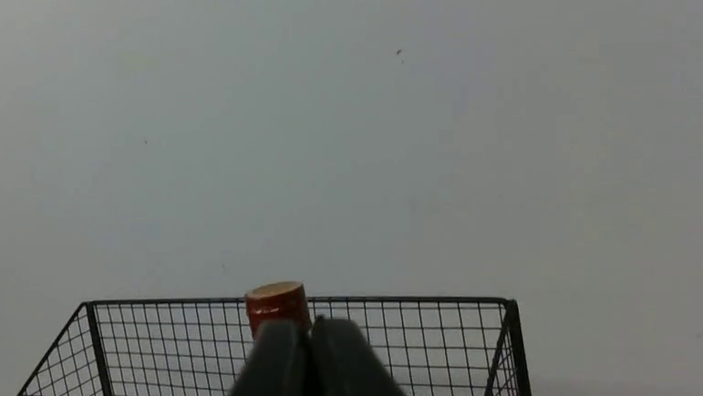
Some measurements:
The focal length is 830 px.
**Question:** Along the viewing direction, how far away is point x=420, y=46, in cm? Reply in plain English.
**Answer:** From the lens, point x=420, y=46 is about 53.4 centimeters away.

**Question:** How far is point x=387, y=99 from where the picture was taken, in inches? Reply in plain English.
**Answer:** The range from the camera to point x=387, y=99 is 21.6 inches.

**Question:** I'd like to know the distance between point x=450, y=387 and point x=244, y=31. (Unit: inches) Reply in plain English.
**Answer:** The 3D distance between point x=450, y=387 and point x=244, y=31 comes to 11.1 inches.

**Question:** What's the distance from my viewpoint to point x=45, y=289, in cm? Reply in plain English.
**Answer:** The range from the camera to point x=45, y=289 is 70.0 centimeters.

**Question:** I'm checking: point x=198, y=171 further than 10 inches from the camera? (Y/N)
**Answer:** Y

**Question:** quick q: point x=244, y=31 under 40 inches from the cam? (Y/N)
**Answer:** Y

